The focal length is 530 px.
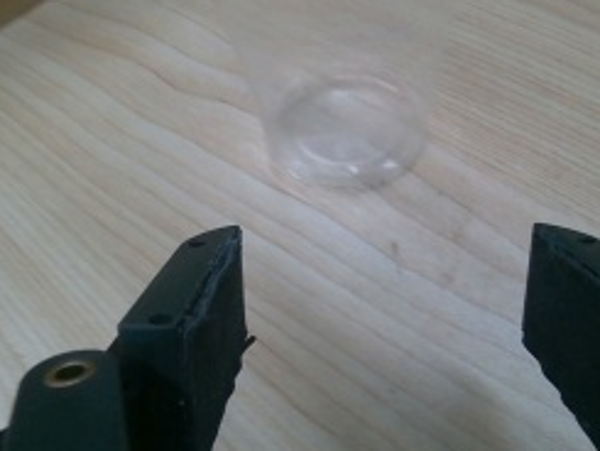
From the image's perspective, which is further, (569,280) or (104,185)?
(104,185)

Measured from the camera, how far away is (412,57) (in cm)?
11.9

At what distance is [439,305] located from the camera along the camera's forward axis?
131 mm

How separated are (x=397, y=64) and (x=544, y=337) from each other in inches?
2.65

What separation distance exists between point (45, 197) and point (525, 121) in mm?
147

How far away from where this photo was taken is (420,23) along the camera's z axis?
0.361ft

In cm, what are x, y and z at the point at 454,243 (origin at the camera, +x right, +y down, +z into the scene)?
(4.1, 0.5, 13.9)

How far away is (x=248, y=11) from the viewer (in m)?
0.107

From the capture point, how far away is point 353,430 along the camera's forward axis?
118 millimetres

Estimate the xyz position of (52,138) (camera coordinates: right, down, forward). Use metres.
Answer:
(-0.079, -0.028, 0.178)

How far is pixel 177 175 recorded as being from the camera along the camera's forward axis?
163 mm

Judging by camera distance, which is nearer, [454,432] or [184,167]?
[454,432]

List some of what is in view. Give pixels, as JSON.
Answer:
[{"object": "clear glass", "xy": [348, 131]}]

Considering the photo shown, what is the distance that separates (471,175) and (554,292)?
7.4 centimetres

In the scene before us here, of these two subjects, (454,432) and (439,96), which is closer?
(454,432)

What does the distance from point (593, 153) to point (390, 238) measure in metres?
0.067

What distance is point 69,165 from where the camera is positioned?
170 millimetres

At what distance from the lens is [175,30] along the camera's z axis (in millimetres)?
201
